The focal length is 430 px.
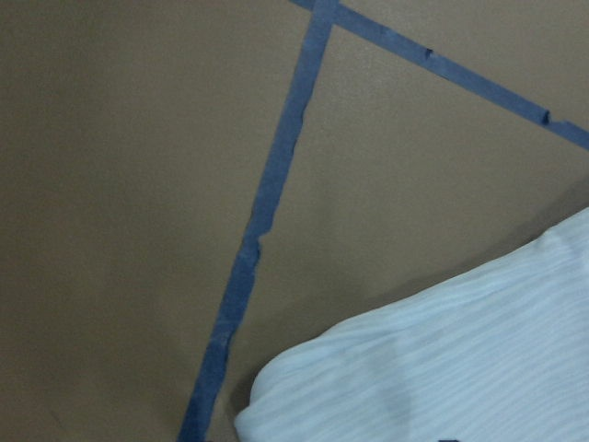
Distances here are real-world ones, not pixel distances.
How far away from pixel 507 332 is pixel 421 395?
0.051 meters

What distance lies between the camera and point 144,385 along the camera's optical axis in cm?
14.7

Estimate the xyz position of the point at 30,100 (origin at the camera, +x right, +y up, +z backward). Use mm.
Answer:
(-90, 42, -145)

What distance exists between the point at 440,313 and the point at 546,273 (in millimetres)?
58

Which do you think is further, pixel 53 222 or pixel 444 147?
pixel 444 147

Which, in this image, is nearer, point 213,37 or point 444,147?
point 213,37

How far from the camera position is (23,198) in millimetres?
142

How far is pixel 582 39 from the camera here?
22.6 centimetres

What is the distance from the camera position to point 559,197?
21.2cm

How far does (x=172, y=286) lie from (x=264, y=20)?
0.363 ft

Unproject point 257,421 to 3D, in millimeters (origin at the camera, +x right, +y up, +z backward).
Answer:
(-13, -68, -146)

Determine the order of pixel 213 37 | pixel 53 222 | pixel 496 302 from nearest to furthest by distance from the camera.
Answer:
pixel 53 222 → pixel 213 37 → pixel 496 302

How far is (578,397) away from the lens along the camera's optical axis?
196mm

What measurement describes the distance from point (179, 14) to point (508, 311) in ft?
0.605

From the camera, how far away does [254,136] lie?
168 mm

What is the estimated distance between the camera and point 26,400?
136 mm

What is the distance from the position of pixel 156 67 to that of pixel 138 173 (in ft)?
0.132

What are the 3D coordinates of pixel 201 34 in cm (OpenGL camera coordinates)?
(-3.6, 7.2, -16.4)

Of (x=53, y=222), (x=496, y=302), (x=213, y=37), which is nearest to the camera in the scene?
(x=53, y=222)

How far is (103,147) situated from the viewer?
151 millimetres

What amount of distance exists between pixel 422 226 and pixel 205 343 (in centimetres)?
10.2

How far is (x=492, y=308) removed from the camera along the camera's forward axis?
0.188 meters

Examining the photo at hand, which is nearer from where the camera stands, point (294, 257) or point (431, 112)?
point (294, 257)
